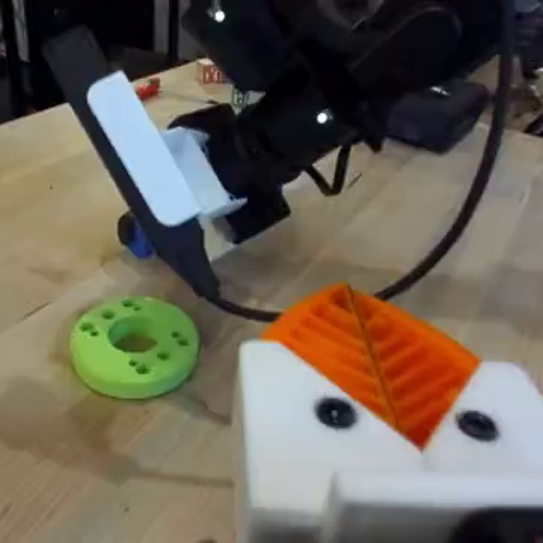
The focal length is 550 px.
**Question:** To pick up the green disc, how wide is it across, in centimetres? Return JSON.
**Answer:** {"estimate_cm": 8.6}

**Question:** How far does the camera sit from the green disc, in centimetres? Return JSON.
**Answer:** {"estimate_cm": 40.0}

